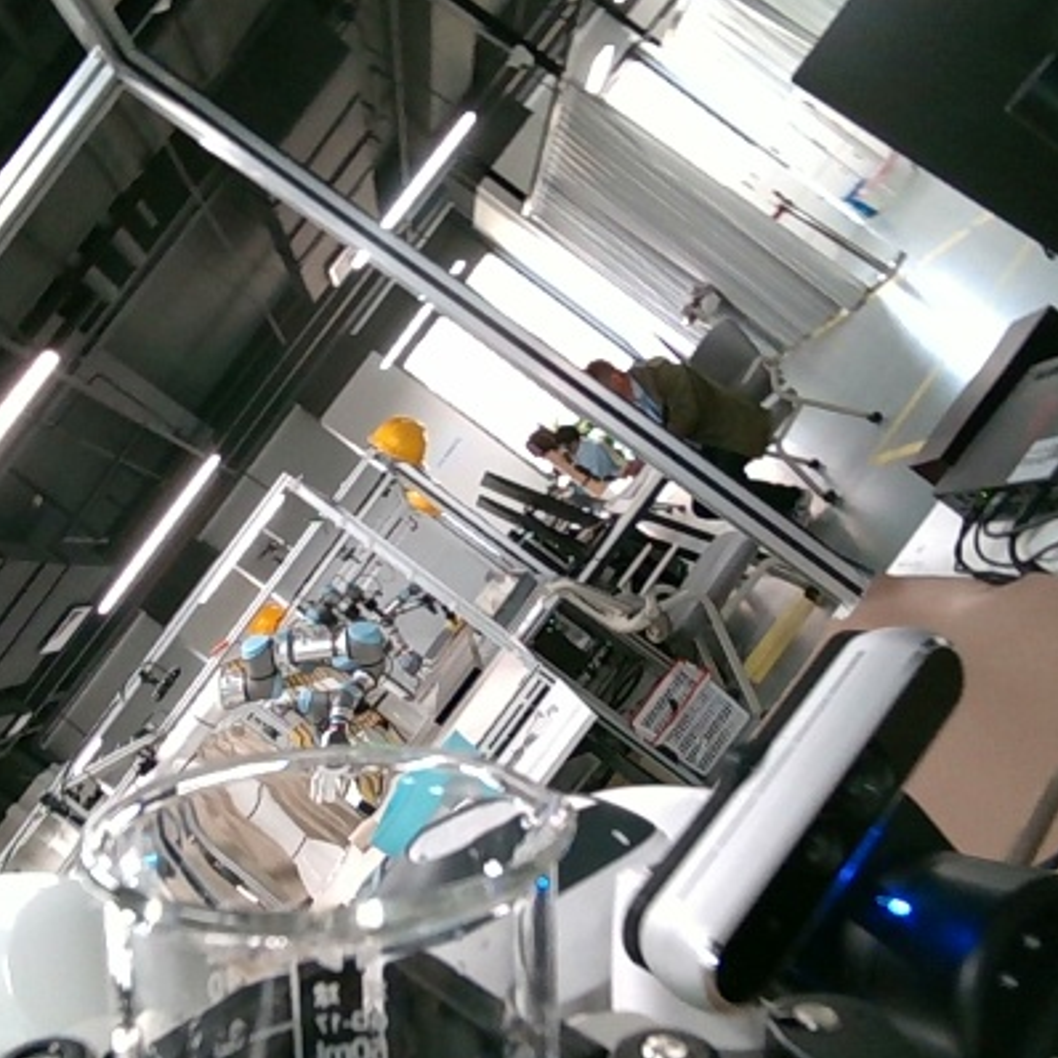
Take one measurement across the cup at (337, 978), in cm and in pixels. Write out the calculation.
Real size ~ 4.4 cm
Endpoints: (112, 978), (554, 978)
Size in pixels = 554 - 112 = 442 px
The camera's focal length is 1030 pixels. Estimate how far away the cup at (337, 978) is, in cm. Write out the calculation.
Distance from the camera = focal length * real size / size in pixels = 1030 * 4.4 / 442 = 10.3 cm
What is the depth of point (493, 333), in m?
1.263
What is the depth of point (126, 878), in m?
0.113
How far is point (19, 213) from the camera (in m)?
1.253
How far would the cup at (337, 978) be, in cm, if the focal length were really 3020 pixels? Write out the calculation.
Distance from the camera = focal length * real size / size in pixels = 3020 * 4.4 / 442 = 30.1 cm
